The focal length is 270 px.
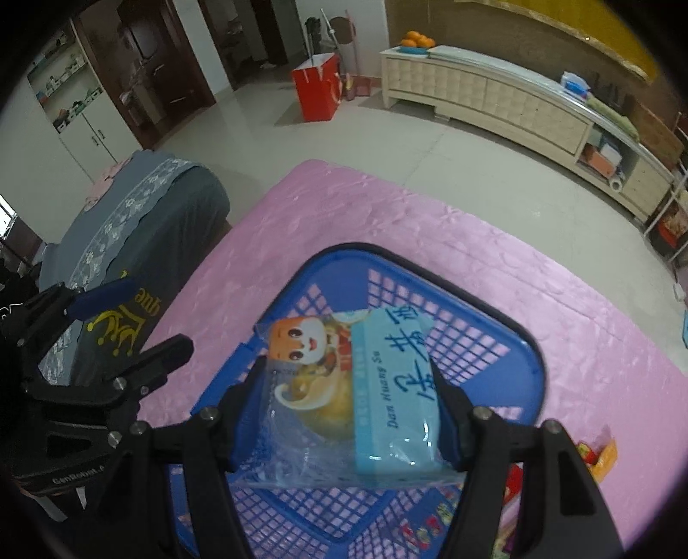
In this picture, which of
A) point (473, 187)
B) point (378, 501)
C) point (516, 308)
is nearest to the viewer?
point (378, 501)

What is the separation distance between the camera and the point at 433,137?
3.598 ft

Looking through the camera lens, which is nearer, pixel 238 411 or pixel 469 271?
pixel 238 411

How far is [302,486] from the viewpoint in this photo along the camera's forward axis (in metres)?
0.072

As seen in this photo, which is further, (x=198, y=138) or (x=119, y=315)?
(x=198, y=138)

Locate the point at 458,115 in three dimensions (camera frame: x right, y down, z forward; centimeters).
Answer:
(60.7, -93.9, 107.8)

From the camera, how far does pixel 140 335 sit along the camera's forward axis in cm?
51.7

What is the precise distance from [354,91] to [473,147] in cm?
92.6

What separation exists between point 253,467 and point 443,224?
0.341 meters

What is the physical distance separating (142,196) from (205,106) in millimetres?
2364

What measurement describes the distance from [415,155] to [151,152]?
1121 millimetres

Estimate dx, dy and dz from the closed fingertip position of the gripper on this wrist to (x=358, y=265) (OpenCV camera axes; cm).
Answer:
(0.8, -5.5, 5.3)

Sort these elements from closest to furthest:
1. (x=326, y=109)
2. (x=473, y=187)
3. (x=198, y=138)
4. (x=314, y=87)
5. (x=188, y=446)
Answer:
(x=188, y=446), (x=473, y=187), (x=314, y=87), (x=326, y=109), (x=198, y=138)

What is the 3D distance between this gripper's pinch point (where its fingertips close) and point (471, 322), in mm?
83

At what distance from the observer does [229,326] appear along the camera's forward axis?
308 millimetres

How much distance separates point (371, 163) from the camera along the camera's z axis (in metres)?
1.056

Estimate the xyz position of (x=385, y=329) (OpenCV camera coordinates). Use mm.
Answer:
(17, 16, 111)

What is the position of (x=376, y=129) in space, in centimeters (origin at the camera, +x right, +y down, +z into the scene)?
(16.8, -85.1, 118.3)

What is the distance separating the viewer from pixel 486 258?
0.979ft

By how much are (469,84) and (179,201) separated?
52.40 inches

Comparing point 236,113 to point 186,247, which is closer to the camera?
point 186,247

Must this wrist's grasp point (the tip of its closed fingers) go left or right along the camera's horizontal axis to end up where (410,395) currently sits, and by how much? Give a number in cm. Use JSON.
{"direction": "right", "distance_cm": 2.2}

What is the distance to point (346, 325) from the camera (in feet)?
0.380

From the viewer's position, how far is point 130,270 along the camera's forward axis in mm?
443

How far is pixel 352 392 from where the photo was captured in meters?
0.090

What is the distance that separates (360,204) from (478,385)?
0.282 m

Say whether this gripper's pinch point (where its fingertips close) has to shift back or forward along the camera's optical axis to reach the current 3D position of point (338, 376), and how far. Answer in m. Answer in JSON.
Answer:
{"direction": "back", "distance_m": 0.033}
